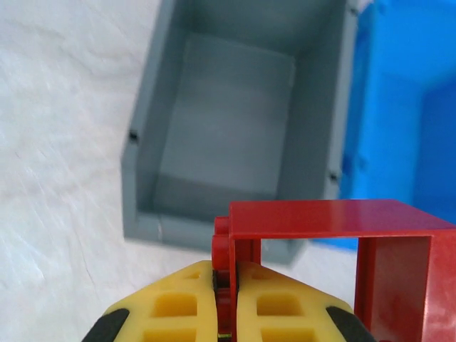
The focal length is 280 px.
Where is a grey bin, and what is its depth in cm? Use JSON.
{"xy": [239, 115], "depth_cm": 31.4}
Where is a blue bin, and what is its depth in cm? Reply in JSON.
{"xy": [400, 154], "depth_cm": 33.1}
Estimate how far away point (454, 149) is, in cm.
28.6
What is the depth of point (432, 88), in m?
0.331
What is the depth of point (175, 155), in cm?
30.0
